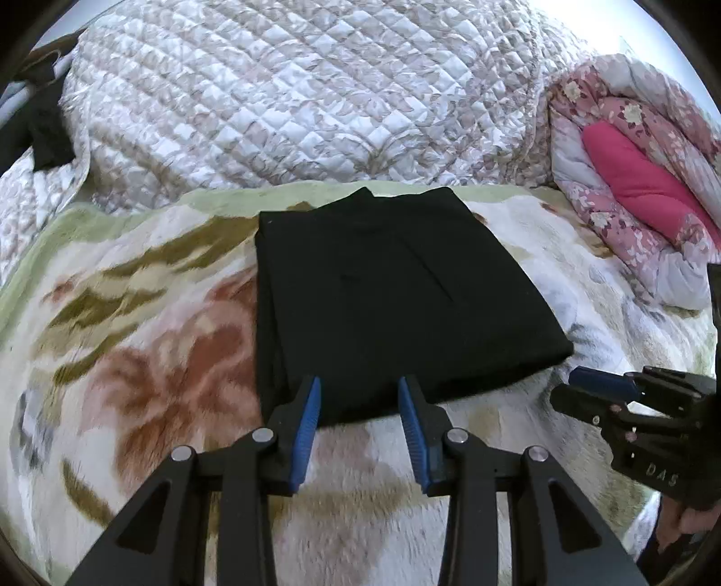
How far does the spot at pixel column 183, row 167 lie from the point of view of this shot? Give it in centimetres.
29.5

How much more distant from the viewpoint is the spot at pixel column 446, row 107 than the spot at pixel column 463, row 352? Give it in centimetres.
17.5

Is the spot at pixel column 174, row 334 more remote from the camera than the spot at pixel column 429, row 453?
yes

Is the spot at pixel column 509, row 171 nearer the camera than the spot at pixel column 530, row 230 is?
no

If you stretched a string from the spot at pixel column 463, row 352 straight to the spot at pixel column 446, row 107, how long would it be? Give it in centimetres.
37.4

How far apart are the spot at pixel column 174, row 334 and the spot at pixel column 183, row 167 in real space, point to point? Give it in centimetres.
26.5

